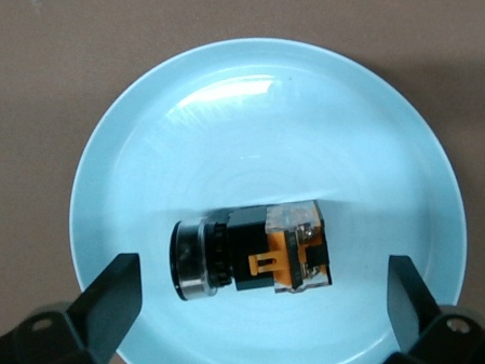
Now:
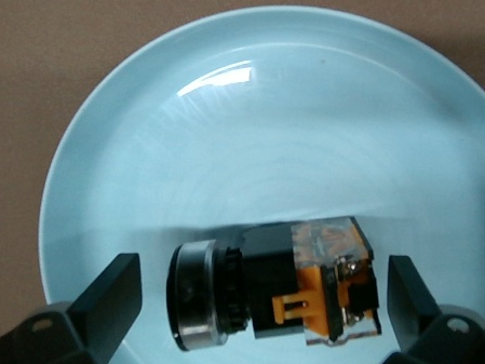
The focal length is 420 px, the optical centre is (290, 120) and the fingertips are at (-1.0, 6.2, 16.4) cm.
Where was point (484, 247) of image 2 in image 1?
[417, 224]
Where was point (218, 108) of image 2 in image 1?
[210, 116]
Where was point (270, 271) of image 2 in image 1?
[247, 237]
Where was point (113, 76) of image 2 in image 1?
[128, 91]
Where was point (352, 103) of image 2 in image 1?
[314, 111]
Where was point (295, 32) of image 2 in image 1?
[269, 57]
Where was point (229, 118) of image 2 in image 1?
[218, 123]
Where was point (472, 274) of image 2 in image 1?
[409, 245]
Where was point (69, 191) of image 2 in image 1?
[93, 182]
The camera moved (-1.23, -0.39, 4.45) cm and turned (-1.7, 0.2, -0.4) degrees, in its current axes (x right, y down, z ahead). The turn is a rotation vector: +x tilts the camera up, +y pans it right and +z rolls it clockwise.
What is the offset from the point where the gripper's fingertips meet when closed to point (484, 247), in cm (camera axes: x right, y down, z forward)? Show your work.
Match in image 1: (417, 224)
Lens distortion: small
With the camera's turn undone = (417, 224) rotated by (1.7, -0.2, 0.4) degrees = (414, 212)
Parallax in x = 414 - 484 = -70 px
Pixels from centre = 414 - 290 = 124 px
Depth = (focal length * move right - pixels from centre * move ahead) / parallax = (420 * (-1.23) - 124 * 4.45) / (-70) = (-516.6 - 551.8) / (-70) = -1068.4 / (-70) = 15.3 cm
Right of the camera = (x - centre x) * depth / focal length = (484 - 290) * 15.3 / 420 = 7.1 cm
Down from the camera = (y - centre y) * depth / focal length = (247 - 120) * 15.3 / 420 = 4.6 cm
Offset = (right, down, depth) - fingertips = (7.1, 4.6, 15.3) - (-1.0, 6.2, 16.4) = (8.1, -1.6, -1.1) cm
If I closed now, would that point be between the fingertips? no
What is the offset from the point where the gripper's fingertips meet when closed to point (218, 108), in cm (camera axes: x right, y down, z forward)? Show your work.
Match in image 1: (210, 116)
Lens distortion: small
With the camera's turn undone = (210, 116) rotated by (1.7, -0.2, 0.4) degrees = (208, 103)
Parallax in x = 208 - 218 = -10 px
Pixels from centre = 208 - 290 = -82 px
Depth = (focal length * move right - pixels from centre * move ahead) / parallax = (420 * (-1.23) - (-82) * 4.45) / (-10) = (-516.6 - (-364.9)) / (-10) = -151.7 / (-10) = 15.2 cm
Right of the camera = (x - centre x) * depth / focal length = (218 - 290) * 15.2 / 420 = -2.6 cm
Down from the camera = (y - centre y) * depth / focal length = (108 - 120) * 15.2 / 420 = -0.4 cm
Offset = (right, down, depth) - fingertips = (-2.6, -0.4, 15.2) - (-1.0, 6.2, 16.4) = (-1.6, -6.6, -1.2) cm
If I closed now, would that point be between the fingertips? no
